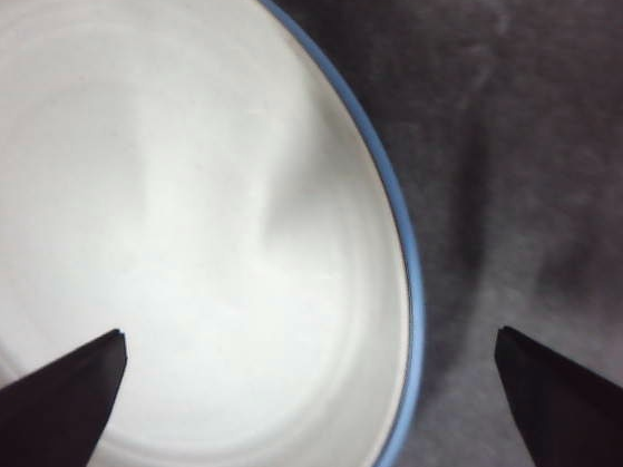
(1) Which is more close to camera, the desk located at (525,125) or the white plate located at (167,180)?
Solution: the desk
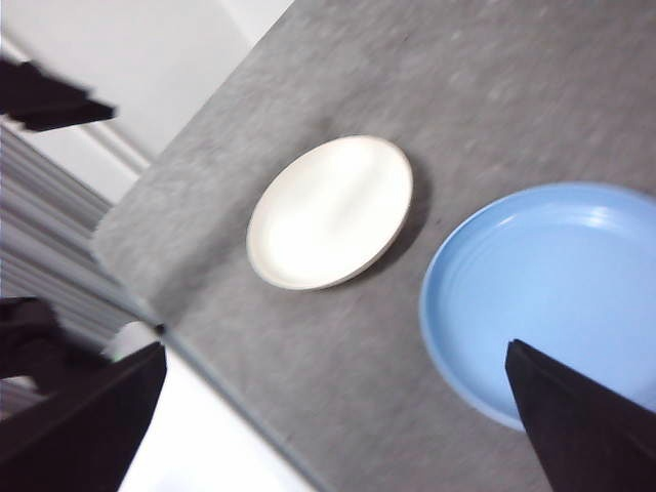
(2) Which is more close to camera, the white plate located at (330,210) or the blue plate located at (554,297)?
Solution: the blue plate
